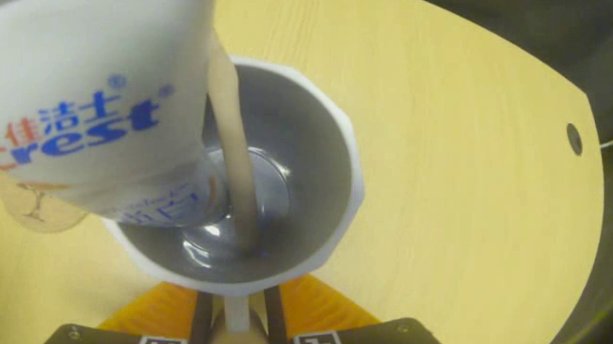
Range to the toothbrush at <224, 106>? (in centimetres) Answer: 8.8 centimetres.
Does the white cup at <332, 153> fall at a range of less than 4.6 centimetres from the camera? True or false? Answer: False.
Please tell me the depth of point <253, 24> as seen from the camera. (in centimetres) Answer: 24.5 centimetres.
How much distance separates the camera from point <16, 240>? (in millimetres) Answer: 136 millimetres.
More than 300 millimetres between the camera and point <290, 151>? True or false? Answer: False.
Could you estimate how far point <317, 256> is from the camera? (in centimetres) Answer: 8.9 centimetres.
